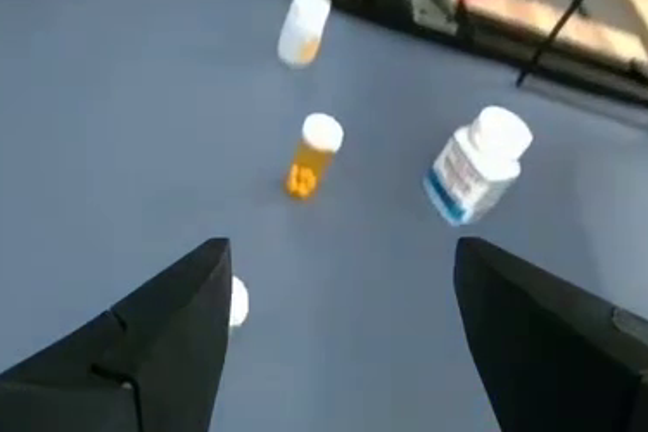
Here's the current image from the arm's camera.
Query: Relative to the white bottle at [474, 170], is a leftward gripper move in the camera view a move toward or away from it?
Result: Away from.
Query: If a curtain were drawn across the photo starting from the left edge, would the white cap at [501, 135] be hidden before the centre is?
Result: No.
